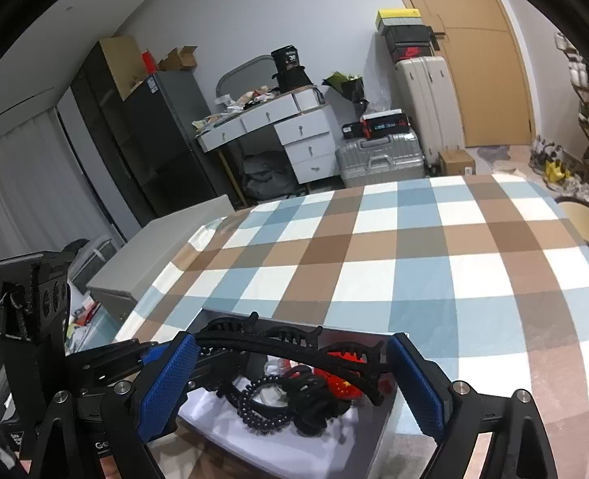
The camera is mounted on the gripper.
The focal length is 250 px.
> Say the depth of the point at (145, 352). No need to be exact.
approximately 16 cm
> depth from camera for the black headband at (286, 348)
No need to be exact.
approximately 11 cm
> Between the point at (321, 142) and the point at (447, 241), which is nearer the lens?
the point at (447, 241)
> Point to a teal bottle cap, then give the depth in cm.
no teal bottle cap visible
